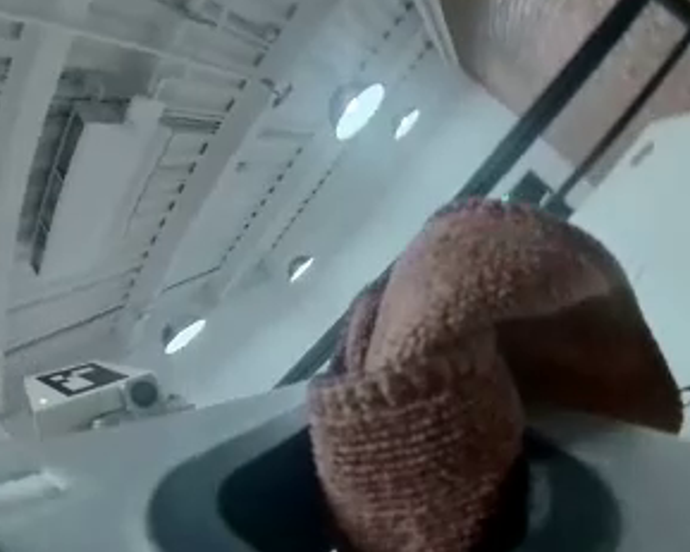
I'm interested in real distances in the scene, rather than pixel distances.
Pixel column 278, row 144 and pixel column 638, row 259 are 14 ft apart.
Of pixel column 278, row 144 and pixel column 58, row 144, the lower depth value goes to pixel column 58, row 144.
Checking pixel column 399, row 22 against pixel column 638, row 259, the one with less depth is pixel column 638, row 259.
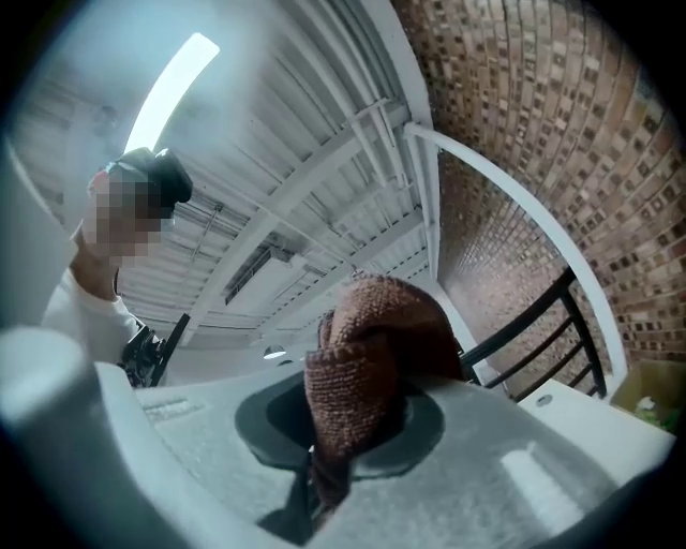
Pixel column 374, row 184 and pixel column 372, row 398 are 7 ft apart.
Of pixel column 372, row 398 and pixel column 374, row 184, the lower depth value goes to pixel column 372, row 398.
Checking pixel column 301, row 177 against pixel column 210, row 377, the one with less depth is pixel column 301, row 177.
